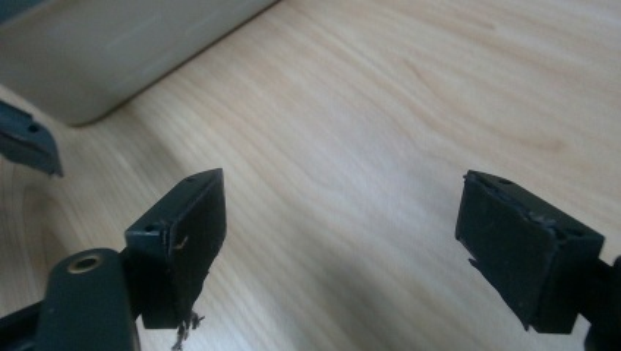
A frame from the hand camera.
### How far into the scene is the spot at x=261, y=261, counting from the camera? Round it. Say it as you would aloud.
Fifteen centimetres.

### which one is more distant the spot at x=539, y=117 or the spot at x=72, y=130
The spot at x=72, y=130.

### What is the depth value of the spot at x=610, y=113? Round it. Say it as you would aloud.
Sixteen centimetres.

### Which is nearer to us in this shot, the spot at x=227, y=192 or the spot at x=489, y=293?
The spot at x=489, y=293.

